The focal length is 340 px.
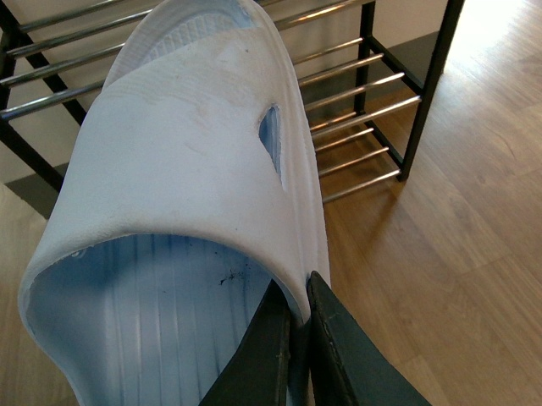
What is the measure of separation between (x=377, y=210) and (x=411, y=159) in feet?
0.369

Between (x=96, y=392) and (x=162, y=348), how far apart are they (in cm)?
2.5

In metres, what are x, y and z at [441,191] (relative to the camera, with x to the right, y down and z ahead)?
(0.326, -0.029, 0.642)

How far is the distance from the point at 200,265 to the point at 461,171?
0.662 m

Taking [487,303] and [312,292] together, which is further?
[487,303]

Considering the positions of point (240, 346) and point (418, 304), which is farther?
point (418, 304)

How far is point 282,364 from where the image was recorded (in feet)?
0.206

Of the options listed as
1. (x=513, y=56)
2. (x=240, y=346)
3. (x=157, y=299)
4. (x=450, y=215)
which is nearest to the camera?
(x=240, y=346)

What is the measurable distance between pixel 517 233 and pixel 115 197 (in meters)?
0.685

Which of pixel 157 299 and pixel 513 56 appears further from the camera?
pixel 513 56

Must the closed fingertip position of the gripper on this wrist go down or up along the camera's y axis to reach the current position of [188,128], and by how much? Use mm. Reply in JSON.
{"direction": "up", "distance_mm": 42}

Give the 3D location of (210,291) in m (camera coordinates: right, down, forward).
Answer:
(-0.025, 0.034, 0.137)

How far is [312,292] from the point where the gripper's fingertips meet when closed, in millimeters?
20

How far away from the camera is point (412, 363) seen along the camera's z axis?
1.660ft

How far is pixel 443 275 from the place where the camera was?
561 mm

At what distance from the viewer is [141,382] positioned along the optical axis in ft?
0.403

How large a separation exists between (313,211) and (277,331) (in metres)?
0.046

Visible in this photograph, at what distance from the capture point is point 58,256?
0.242 feet

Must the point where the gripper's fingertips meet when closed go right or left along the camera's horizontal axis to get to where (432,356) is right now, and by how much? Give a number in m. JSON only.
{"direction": "right", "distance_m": 0.236}

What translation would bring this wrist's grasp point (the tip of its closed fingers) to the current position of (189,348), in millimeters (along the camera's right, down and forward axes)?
(-39, 31, 27)

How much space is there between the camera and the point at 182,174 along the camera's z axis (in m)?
0.075

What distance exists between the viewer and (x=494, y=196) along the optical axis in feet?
2.036

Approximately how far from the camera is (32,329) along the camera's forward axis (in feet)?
0.288

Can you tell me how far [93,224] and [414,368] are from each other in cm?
55.5

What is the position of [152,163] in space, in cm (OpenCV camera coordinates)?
(-2.7, -1.0, 7.7)

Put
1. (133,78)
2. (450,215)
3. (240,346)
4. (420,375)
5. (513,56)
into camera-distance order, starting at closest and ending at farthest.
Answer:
(240,346) → (133,78) → (420,375) → (450,215) → (513,56)

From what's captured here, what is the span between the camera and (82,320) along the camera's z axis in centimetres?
11.3
